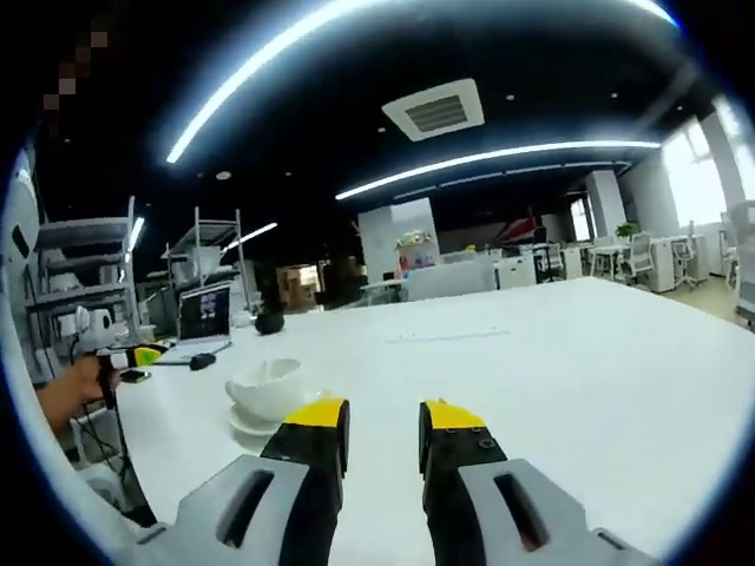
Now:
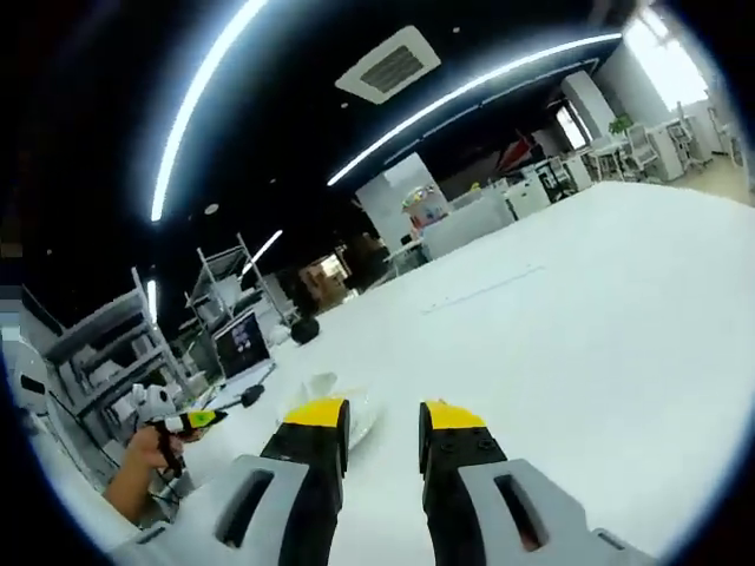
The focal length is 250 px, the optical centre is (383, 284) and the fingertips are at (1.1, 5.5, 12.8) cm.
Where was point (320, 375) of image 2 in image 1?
[283, 359]
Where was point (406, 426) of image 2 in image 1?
[367, 438]
